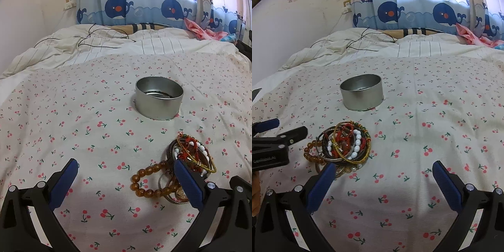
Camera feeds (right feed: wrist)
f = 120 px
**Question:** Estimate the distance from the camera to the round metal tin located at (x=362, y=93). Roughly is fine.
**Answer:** The round metal tin located at (x=362, y=93) appears at a camera distance of 9 inches.

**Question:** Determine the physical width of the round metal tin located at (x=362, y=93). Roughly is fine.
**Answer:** To grasp the round metal tin located at (x=362, y=93), the gripper must open about 4 inches.

